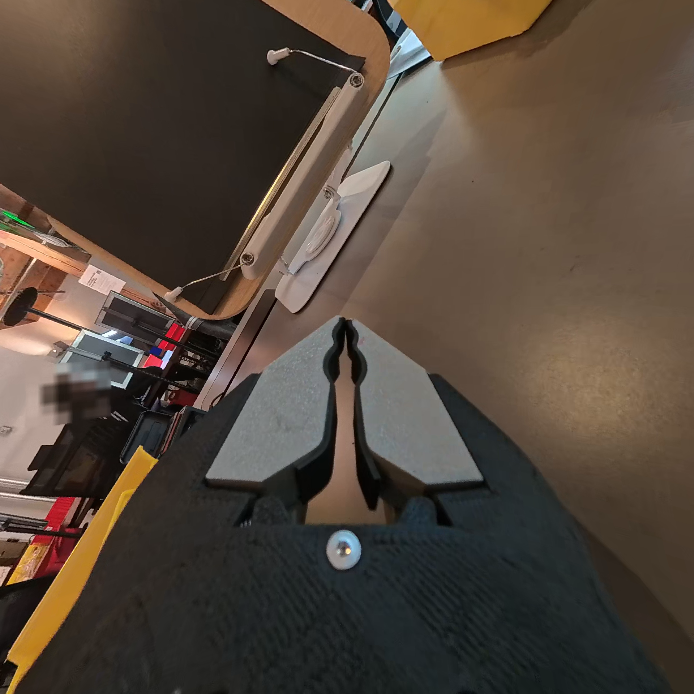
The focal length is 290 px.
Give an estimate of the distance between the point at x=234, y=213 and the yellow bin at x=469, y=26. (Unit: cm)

~30.4cm

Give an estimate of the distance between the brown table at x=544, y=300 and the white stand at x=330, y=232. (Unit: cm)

~31.6cm

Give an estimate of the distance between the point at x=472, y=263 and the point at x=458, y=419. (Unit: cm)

~13.3cm

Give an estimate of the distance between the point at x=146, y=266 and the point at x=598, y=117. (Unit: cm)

~35.9cm

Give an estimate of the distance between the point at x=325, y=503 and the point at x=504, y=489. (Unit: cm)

~14.8cm

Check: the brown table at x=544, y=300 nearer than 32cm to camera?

Yes.

